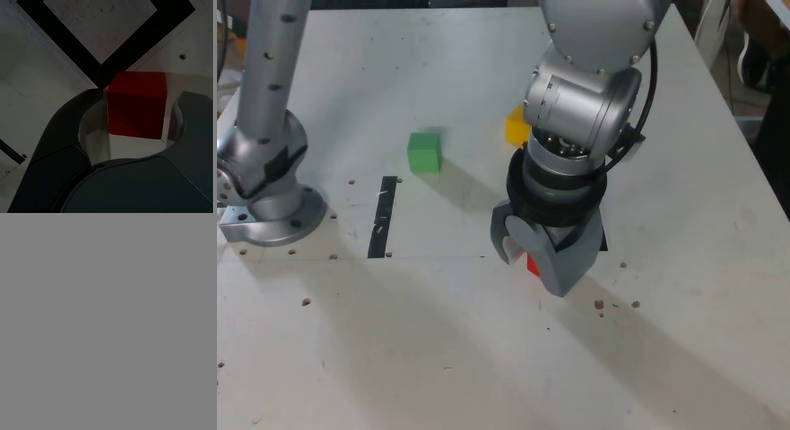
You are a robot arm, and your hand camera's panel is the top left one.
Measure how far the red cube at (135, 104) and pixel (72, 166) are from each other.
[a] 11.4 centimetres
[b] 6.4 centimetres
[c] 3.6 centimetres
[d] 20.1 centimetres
[b] 6.4 centimetres

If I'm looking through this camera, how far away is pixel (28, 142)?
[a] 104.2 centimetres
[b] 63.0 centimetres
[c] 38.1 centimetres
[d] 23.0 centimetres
[d] 23.0 centimetres

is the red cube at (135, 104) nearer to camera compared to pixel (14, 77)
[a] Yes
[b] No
[a] Yes

